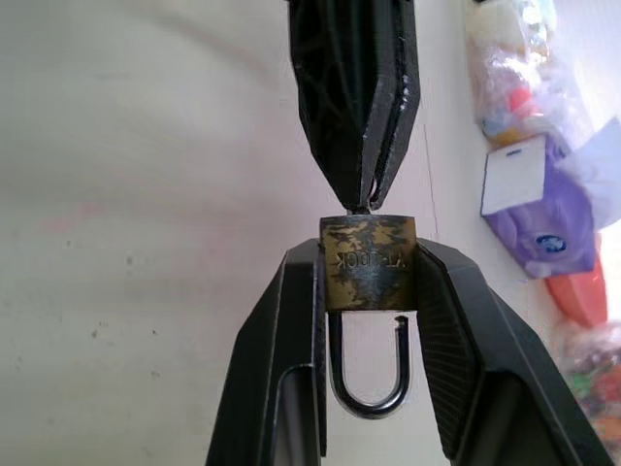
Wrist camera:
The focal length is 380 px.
Point to a brass padlock. If it isn't there, say "unknown".
column 369, row 261
Verify: the spot at column 193, row 117 has smaller depth from the camera than the spot at column 409, row 127.
no
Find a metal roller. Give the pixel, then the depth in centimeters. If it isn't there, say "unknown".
unknown
Roughly how far is the spot at column 542, row 346 from the spot at column 136, row 102 in the actual scene?
roughly 15.3 cm
Find the depth of the silvery shackle. If it isn't there, say "unknown".
roughly 9.2 cm
